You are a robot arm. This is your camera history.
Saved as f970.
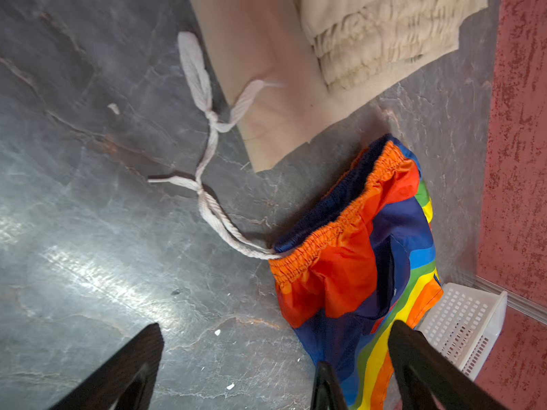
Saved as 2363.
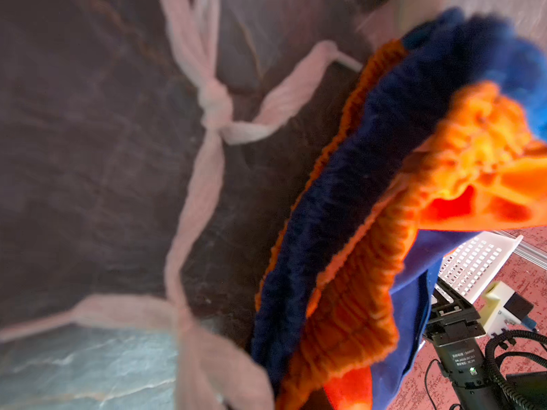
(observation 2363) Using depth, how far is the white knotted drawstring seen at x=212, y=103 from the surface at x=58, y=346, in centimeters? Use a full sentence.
A straight line from the white knotted drawstring seen at x=212, y=103 to the surface at x=58, y=346 would be 7.1 cm long.
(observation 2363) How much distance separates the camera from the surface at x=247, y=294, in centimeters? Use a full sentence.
The range from the camera to the surface at x=247, y=294 is 10.8 cm.
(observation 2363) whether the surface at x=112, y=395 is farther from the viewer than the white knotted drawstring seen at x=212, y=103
yes
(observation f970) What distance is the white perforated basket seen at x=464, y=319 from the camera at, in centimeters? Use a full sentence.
The camera sees the white perforated basket seen at x=464, y=319 at a depth of 50.8 cm.
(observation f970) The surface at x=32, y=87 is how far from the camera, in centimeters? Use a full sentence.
The distance from the camera to the surface at x=32, y=87 is 11.0 cm.
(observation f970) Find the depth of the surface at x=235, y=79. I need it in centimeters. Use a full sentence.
In camera coordinates, the surface at x=235, y=79 has a depth of 14.3 cm.
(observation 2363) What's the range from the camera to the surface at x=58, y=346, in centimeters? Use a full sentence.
The z-distance from the camera to the surface at x=58, y=346 is 6.1 cm.
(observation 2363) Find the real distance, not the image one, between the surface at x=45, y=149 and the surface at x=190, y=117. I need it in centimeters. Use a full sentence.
The Euclidean distance from the surface at x=45, y=149 to the surface at x=190, y=117 measures 2.6 cm.
